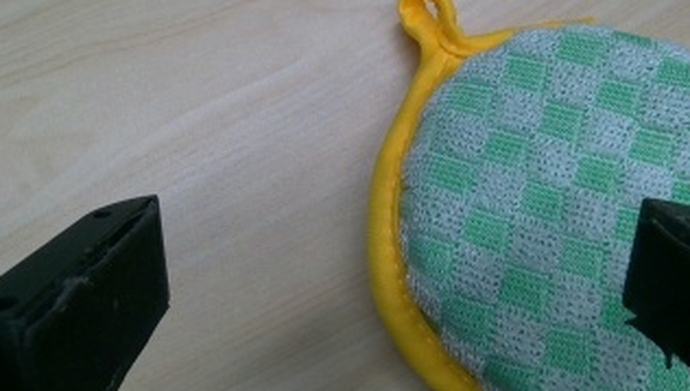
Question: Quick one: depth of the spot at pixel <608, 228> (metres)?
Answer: Close to 0.115 m.

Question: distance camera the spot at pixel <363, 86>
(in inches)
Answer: 6.1 in, roughly.

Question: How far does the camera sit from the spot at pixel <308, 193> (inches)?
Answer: Depth: 5.8 in.

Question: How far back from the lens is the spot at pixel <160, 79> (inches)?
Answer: About 6.2 in from the camera.

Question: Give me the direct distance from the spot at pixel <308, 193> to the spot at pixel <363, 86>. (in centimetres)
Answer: That's roughly 4.0 cm.

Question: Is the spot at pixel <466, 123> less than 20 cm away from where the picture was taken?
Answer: Yes.

